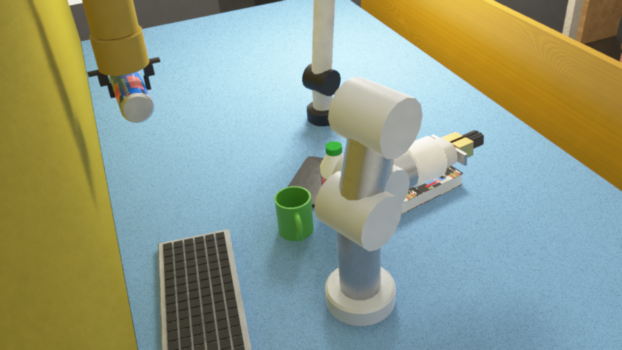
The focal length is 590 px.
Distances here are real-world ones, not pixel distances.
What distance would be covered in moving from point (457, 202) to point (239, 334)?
495mm

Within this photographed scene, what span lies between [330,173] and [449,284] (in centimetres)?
28.1

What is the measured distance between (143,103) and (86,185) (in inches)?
7.02

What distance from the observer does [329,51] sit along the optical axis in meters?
1.310

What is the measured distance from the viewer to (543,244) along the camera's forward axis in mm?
1021

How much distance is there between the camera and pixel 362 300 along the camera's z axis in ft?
2.951

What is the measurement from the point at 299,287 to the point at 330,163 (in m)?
0.229

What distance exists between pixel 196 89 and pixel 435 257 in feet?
2.835

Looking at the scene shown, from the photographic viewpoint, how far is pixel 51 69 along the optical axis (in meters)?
0.819

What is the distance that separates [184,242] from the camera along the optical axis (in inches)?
41.88

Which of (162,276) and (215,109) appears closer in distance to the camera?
(162,276)

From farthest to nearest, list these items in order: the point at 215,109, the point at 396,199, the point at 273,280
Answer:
the point at 215,109 > the point at 273,280 > the point at 396,199

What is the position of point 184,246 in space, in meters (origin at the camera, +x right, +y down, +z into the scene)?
(-0.227, 0.129, 1.059)

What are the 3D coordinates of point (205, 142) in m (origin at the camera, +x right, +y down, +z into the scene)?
(-0.246, -0.077, 1.373)

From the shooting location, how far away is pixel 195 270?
100.4 cm

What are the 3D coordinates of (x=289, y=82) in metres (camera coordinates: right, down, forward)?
(-0.059, -0.250, 1.592)

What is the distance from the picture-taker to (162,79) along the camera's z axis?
5.452 feet

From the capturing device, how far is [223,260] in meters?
1.018

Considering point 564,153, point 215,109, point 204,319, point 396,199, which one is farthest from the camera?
point 215,109

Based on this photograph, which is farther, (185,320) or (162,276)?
(162,276)

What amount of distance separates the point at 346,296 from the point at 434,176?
23.7 cm

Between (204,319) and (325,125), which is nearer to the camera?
(204,319)

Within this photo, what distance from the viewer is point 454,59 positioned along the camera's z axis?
68.72 inches
